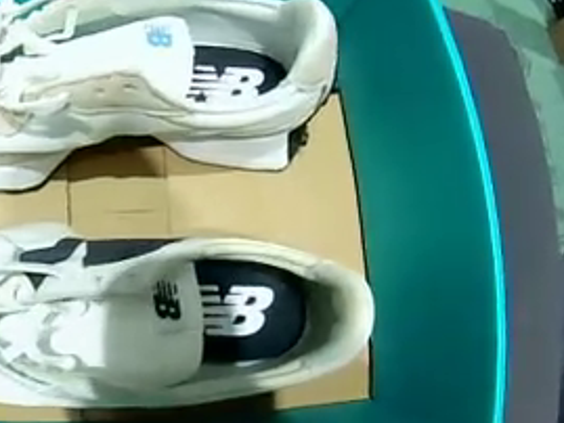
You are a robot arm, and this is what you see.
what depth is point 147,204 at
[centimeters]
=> 28.8
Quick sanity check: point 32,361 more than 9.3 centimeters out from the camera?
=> Yes
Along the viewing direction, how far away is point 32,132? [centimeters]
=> 20.9
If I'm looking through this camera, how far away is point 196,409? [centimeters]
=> 26.5
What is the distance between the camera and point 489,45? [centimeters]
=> 45.8
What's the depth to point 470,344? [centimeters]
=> 21.9
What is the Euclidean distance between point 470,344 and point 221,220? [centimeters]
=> 17.9
